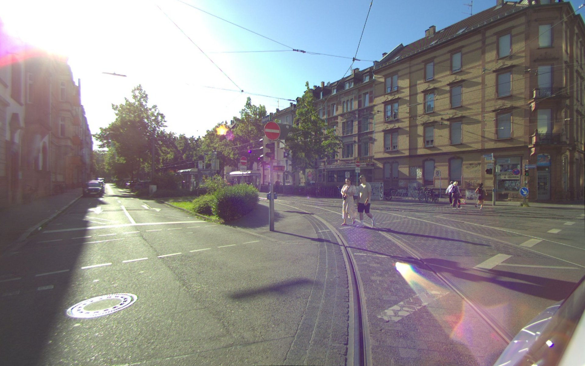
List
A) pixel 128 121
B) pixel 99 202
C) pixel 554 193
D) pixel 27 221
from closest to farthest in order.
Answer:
pixel 27 221 → pixel 99 202 → pixel 554 193 → pixel 128 121

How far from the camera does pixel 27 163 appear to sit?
802 inches

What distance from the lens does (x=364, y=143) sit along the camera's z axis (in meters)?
44.0

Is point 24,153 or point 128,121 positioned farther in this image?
point 128,121

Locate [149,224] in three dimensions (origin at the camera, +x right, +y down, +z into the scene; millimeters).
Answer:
(-4674, 1457, 10159)

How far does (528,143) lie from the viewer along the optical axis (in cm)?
2664

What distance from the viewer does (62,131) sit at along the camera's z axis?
3562 centimetres

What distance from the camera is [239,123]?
4846 cm

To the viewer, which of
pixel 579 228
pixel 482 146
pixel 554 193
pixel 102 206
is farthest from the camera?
pixel 482 146

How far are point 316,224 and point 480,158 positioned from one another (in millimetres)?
27648

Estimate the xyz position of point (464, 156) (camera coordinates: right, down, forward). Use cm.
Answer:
(1846, -227, 3176)

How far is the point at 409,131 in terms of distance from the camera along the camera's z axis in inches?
1466

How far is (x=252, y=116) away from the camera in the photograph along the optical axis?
4761 cm

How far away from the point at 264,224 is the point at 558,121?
2959 centimetres

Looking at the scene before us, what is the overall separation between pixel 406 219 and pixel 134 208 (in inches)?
521

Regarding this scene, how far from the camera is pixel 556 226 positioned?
10.0 meters

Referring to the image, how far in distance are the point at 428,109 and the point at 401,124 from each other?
3714 mm

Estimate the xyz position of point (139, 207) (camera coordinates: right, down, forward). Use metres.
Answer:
(-8.34, 1.49, 16.94)

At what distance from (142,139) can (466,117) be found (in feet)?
145

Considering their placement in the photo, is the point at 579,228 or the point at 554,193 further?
the point at 554,193

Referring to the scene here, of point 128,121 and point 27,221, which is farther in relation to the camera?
point 128,121

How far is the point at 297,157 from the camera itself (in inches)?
1514

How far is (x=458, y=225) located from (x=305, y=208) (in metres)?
7.31
